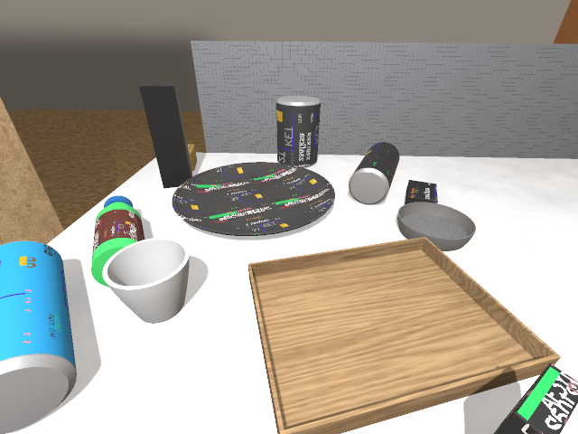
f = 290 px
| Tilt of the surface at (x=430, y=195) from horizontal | 1° |
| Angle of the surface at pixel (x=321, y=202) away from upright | 69° |
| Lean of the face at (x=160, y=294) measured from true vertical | 12° |
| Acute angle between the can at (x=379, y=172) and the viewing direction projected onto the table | 24° |
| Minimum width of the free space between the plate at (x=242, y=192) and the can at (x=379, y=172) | 2.0 cm |
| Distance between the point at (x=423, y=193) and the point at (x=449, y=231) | 7.3 cm |
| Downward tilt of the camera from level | 31° |
